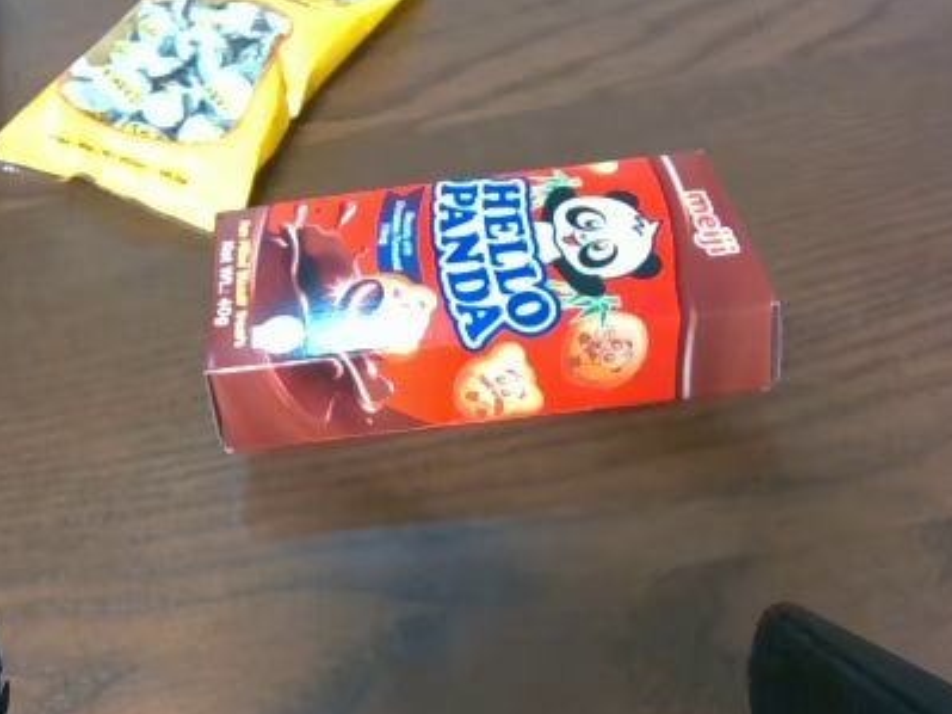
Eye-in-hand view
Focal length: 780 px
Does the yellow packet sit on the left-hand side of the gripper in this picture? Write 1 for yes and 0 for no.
1
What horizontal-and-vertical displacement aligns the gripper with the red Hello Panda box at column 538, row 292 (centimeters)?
You'd go 4.3 centimeters to the right and 1.2 centimeters up.
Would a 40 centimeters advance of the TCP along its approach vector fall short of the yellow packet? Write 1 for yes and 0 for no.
0
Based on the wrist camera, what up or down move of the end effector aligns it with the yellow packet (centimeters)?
Move 4.2 centimeters up.
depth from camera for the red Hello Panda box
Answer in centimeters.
The camera is 19.1 centimeters from the red Hello Panda box.
